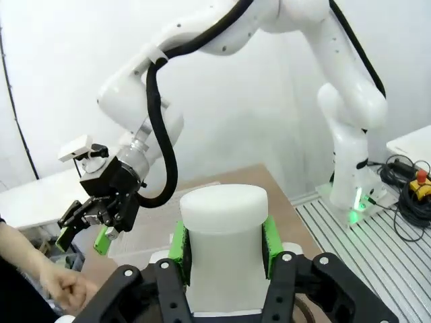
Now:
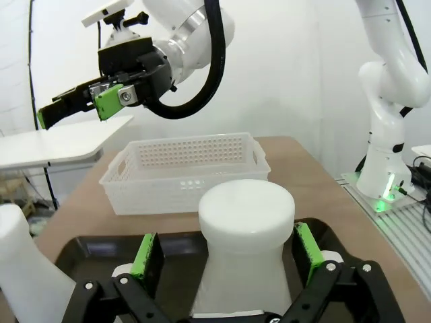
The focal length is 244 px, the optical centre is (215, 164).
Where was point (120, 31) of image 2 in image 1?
[90, 160]
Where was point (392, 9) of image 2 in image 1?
[340, 39]
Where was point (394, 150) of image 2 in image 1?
[358, 167]
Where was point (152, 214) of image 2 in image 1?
hidden
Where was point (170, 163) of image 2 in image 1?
[159, 218]
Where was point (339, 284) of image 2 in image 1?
on the gripper
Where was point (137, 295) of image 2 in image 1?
on the gripper
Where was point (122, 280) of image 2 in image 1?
on the gripper
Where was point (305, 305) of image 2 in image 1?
on the gripper
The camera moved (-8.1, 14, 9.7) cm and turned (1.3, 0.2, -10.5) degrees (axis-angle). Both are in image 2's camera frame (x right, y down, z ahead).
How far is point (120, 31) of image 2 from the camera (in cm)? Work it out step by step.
Match in image 1: (90, 160)
Lens distortion: too large to triangulate
Depth ≈ 27.2 cm
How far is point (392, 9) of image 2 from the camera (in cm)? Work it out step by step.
Match in image 1: (340, 39)
Lens distortion: too large to triangulate
Depth ≈ 37.1 cm
